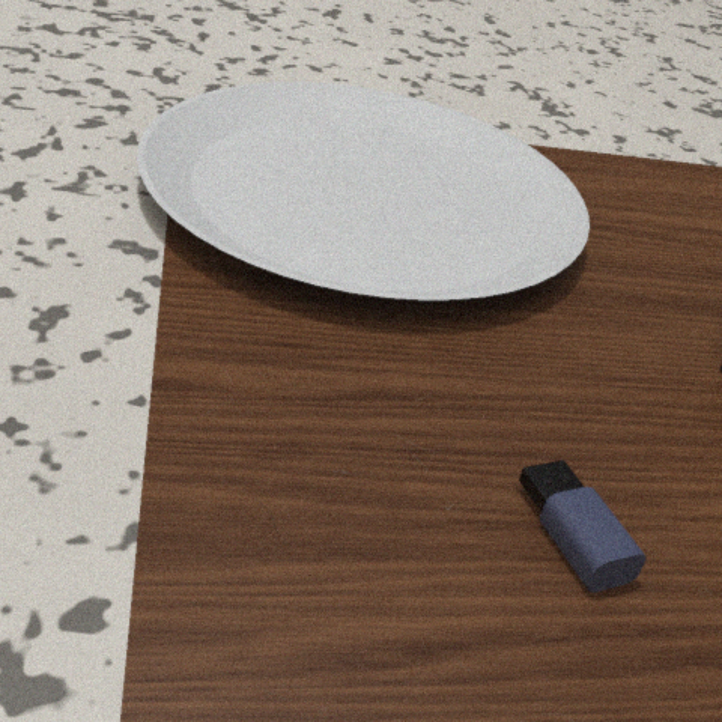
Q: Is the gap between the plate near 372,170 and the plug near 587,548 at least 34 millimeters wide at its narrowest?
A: yes
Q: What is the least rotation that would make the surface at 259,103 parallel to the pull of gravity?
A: 61 degrees
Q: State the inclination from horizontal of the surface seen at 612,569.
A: 89 degrees
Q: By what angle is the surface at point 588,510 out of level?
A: 0 degrees
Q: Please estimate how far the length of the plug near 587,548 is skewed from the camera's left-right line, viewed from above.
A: 68 degrees
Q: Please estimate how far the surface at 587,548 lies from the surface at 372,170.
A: 189 millimeters
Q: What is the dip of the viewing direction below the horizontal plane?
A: 36 degrees
